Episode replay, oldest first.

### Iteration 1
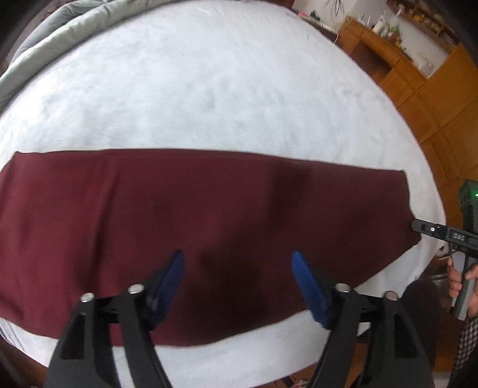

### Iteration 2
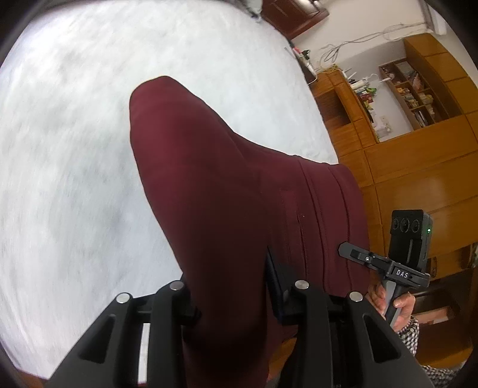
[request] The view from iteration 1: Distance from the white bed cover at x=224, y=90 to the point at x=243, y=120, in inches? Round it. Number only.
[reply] 3
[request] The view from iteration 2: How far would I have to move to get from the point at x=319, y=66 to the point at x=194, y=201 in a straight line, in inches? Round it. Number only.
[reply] 93
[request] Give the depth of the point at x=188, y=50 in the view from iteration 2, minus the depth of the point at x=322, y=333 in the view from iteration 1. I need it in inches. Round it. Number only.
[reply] 6
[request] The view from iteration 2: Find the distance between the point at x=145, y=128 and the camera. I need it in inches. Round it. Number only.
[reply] 4
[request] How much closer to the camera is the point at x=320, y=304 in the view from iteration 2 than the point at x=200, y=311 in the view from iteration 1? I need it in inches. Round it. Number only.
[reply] 3
